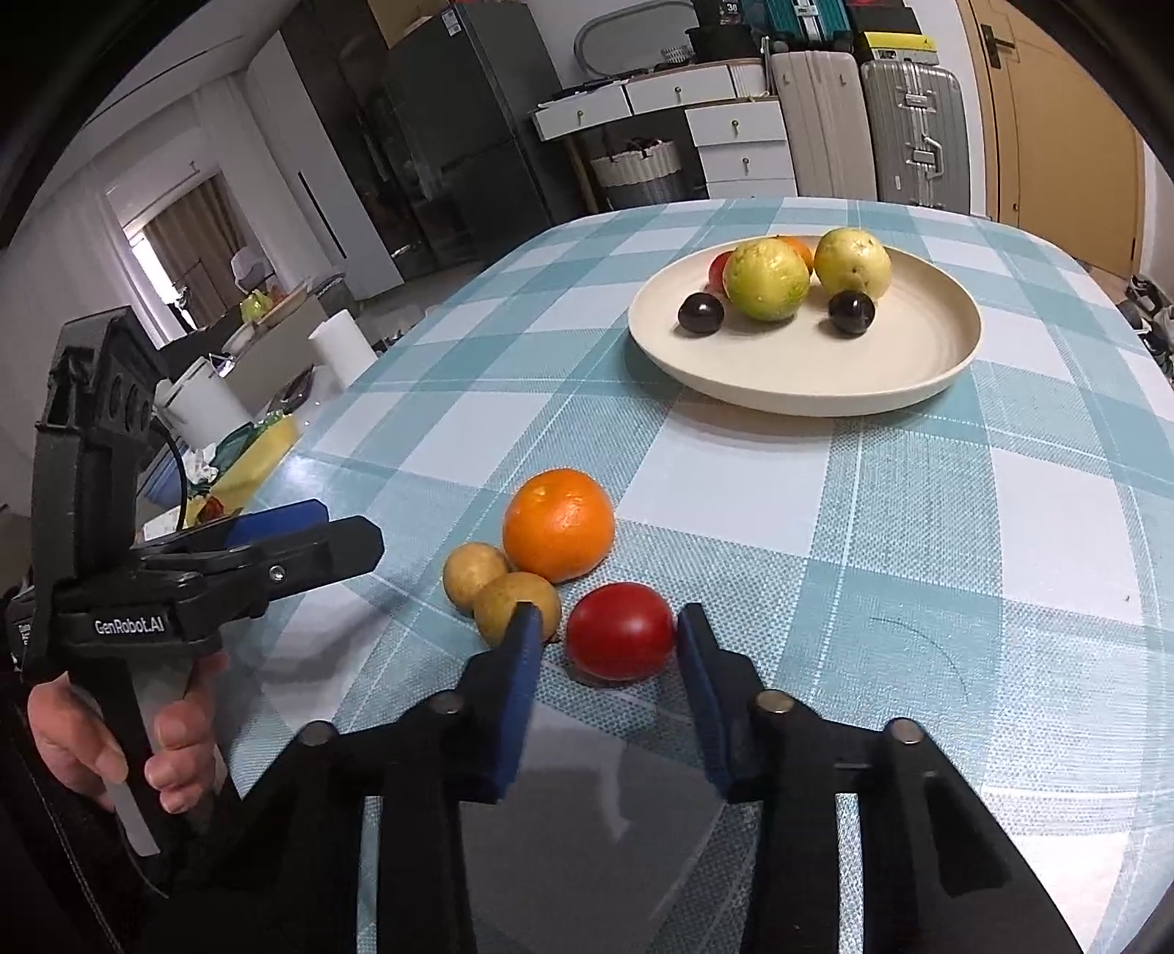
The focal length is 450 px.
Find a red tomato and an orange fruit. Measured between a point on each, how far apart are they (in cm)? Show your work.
Red tomato: at (621, 634), depth ≈ 11.8 cm
Orange fruit: at (560, 521), depth ≈ 14.5 cm
Gap in the image plane ≈ 3.5 cm
Depth gap = 14.5 - 11.8 = 2.7 cm
Straight-line distance = √(gap in the image plane² + depth gap²) = √(3.5² + 2.7²) = 4.4 cm
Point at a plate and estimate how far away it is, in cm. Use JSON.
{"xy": [797, 365], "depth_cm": 20.1}
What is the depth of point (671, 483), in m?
0.181
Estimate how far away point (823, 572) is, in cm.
13.6
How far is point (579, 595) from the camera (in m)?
0.158
